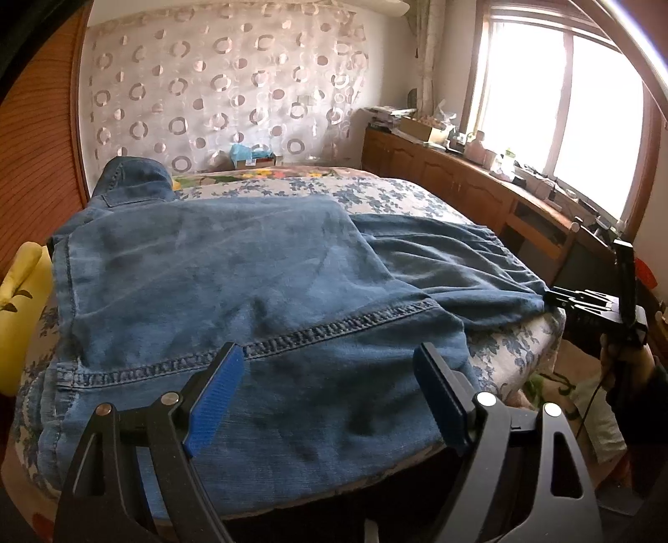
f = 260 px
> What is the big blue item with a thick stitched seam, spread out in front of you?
A denim garment
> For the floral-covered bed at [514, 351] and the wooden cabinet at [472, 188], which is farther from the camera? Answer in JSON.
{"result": "wooden cabinet"}
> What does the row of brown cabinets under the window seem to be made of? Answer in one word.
Wood
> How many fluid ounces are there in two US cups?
16 fluid ounces
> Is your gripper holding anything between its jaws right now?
No, the jaws are open and not holding anything.
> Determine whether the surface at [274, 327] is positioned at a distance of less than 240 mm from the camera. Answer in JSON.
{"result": true}
